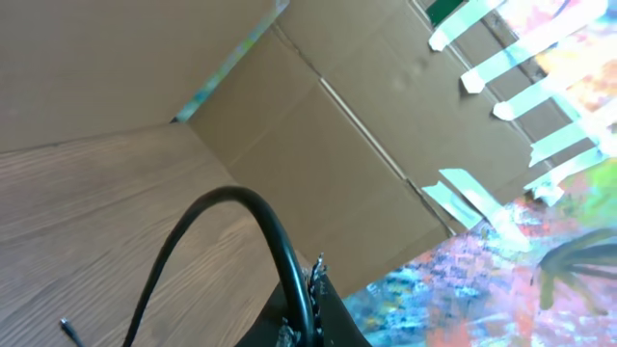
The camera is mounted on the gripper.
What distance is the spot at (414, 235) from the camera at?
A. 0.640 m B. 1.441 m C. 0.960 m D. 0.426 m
C. 0.960 m
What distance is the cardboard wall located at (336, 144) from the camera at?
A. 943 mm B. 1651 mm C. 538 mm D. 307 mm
A. 943 mm
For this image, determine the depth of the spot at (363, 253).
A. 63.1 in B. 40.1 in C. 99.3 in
B. 40.1 in
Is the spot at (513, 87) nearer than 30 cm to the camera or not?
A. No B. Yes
A. No
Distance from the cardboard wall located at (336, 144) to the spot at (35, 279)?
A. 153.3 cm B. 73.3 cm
B. 73.3 cm
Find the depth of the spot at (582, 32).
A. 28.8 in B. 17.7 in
A. 28.8 in
